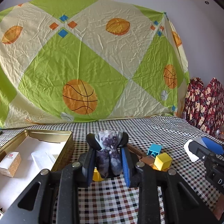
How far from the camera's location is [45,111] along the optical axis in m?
0.416

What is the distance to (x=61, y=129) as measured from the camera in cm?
41.3

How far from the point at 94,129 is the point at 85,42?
0.386 m

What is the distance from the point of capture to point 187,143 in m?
0.132

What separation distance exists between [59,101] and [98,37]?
0.341 m

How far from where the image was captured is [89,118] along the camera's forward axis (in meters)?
0.486

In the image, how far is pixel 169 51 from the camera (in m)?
0.534

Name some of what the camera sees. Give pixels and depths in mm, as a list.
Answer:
- yellow cube [163,161]: 182 mm
- tin box [45,133]: 290 mm
- hanging sheet [80,60]: 397 mm

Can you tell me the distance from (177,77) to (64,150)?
76.7cm

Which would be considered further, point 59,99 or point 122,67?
point 122,67

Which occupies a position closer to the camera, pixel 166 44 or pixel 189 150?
pixel 189 150

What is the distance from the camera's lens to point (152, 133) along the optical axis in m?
0.405

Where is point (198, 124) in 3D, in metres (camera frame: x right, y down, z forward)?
(0.690, 0.088, 0.625)

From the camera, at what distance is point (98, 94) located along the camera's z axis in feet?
1.506

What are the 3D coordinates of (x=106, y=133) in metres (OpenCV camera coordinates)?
(-0.005, 0.022, 0.108)

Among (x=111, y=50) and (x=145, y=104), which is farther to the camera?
(x=145, y=104)

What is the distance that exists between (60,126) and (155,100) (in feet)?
1.700

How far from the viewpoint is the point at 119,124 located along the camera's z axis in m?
0.485
